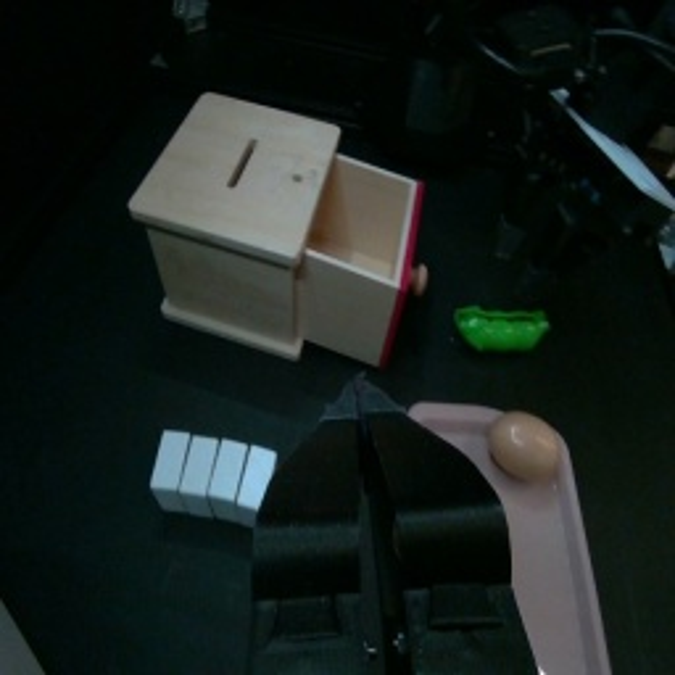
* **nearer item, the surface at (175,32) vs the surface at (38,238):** surface at (38,238)
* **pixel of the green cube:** Can't see any green cube
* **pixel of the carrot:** Not in view
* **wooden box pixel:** (251,225)
